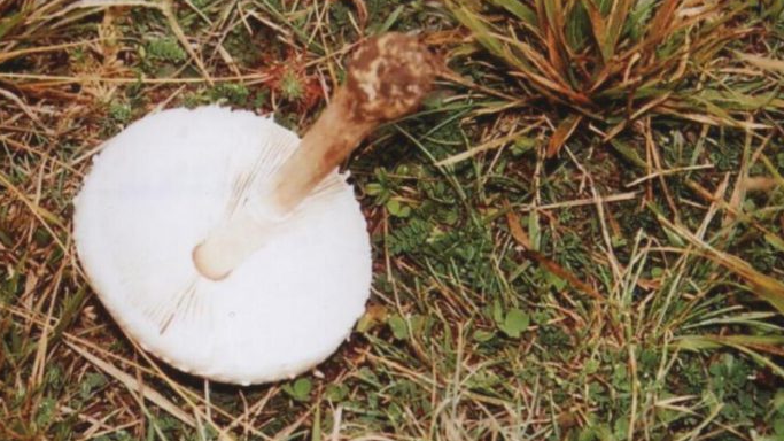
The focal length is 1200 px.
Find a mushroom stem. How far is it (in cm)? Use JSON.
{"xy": [326, 144], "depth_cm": 36.2}
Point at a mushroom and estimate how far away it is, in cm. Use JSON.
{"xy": [243, 227], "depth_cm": 39.4}
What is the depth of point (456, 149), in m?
0.43
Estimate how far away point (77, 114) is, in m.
0.43
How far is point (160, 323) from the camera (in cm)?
40.7
